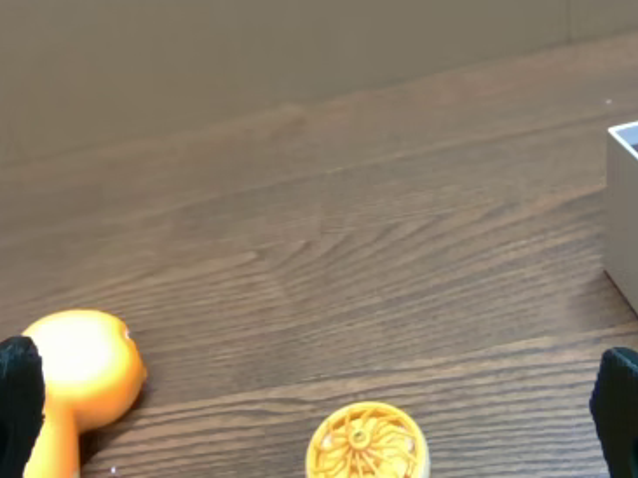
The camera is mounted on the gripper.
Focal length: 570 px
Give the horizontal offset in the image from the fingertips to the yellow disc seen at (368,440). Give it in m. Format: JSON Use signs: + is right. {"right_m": 0.019}
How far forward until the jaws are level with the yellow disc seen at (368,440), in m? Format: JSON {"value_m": 0.091}
